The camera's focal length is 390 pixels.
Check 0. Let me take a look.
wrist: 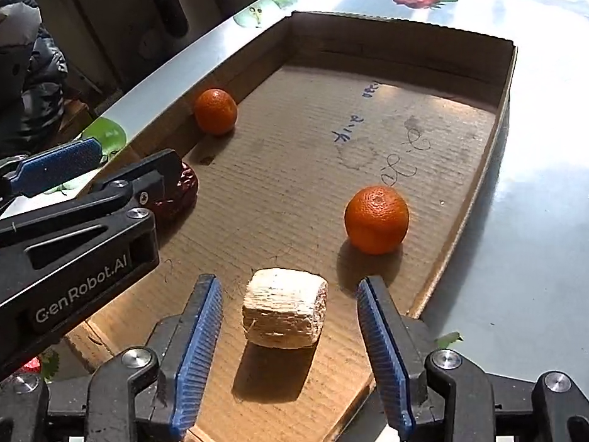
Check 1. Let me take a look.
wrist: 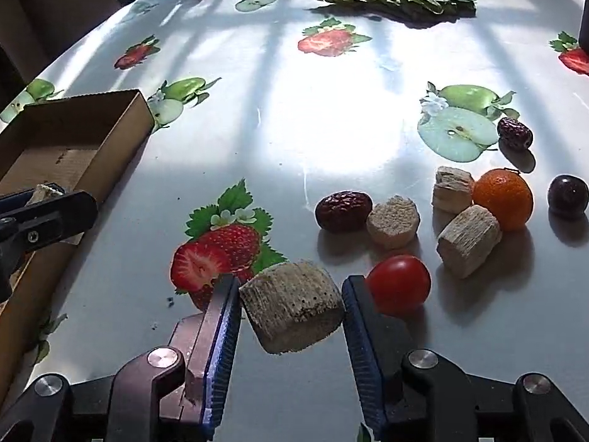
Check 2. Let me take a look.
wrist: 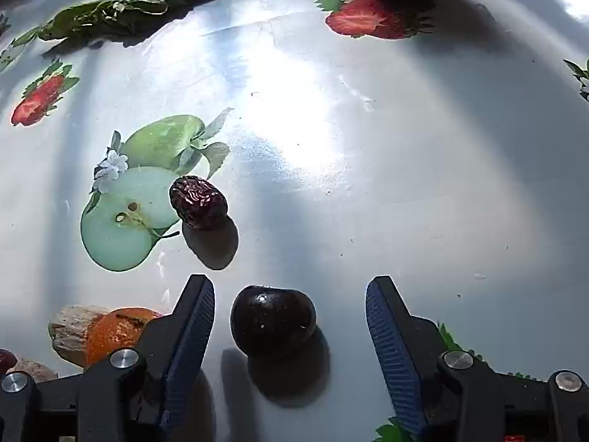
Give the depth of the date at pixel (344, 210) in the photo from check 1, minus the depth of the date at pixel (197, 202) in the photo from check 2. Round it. 6 centimetres.
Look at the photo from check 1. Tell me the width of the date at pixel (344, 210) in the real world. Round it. About 3 centimetres.
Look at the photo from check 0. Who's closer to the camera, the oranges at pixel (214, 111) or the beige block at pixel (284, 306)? The beige block.
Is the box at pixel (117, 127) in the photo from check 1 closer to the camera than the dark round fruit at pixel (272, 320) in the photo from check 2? Nope.
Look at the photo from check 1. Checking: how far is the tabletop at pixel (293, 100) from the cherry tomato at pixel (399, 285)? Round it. About 19 centimetres.
